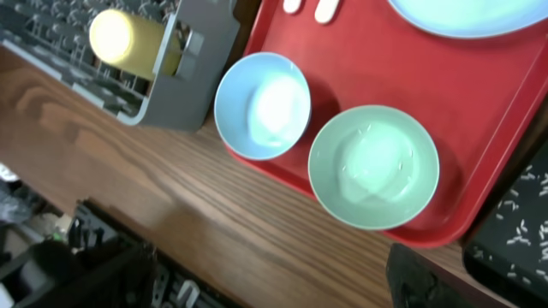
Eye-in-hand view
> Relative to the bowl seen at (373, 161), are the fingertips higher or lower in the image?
The fingertips are lower in the image.
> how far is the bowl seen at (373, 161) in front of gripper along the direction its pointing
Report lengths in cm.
Estimated 20.3cm.
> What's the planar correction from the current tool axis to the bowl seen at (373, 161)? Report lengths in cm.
It's 11.1cm right and 6.3cm down.
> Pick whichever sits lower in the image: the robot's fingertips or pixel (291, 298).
Pixel (291, 298) is lower in the image.
